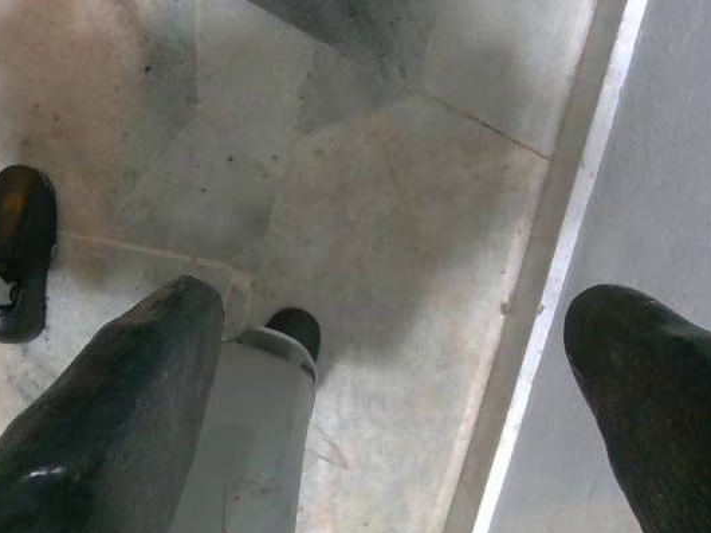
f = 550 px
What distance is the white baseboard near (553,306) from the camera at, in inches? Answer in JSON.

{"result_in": 21.5}

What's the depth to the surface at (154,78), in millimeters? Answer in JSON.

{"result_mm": 600}

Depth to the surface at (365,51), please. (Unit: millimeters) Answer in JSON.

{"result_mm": 607}

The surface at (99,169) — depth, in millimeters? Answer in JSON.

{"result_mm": 605}

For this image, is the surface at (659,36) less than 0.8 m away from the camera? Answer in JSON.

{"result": true}

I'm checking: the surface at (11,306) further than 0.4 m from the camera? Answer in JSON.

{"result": true}

